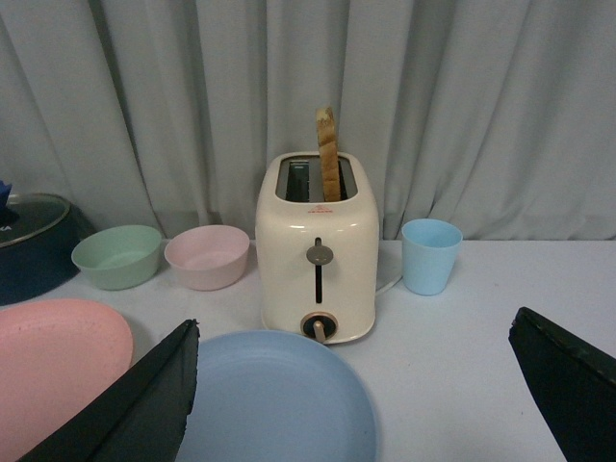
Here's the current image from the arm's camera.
[request] Does point (x=87, y=422) lie beyond 53 millimetres of the camera? Return a boolean.
[reply] true
[request] For this image, is the camera closer to point (x=215, y=39) or not, when compared with point (x=438, y=196)? Return a boolean.
[reply] true
[request] how far away is point (x=572, y=208) from the camera in this shot
[reply] The photo places point (x=572, y=208) at a depth of 581 millimetres.
